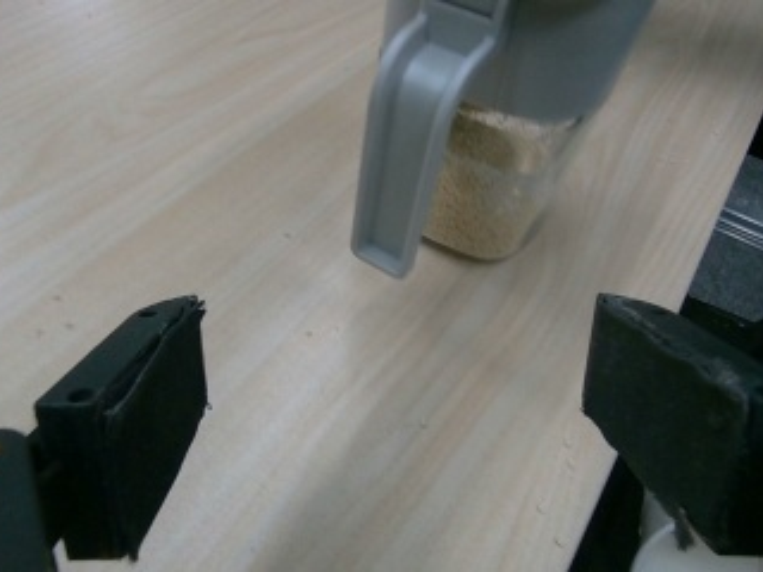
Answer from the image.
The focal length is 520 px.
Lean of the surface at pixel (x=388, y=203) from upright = 4°
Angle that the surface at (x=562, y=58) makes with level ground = 86°
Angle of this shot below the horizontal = 53°
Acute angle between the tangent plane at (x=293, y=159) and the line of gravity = 90°
